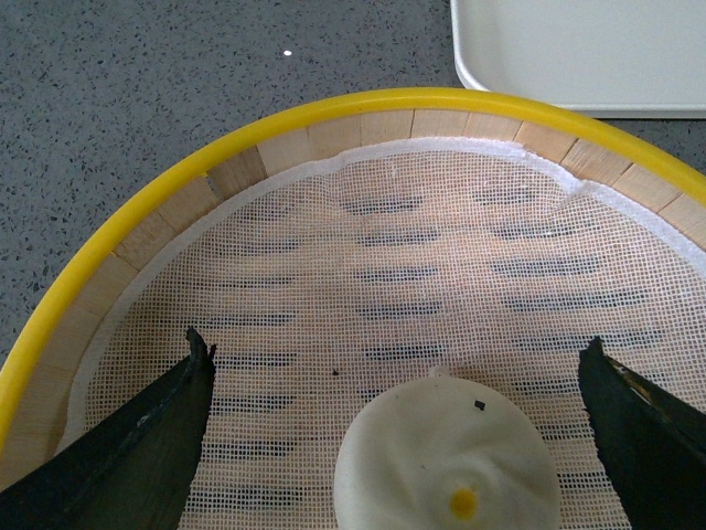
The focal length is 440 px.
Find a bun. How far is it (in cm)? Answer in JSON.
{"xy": [447, 465], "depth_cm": 9.8}
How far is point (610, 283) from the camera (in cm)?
14.2
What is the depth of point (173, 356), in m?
0.135
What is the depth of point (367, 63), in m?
0.218
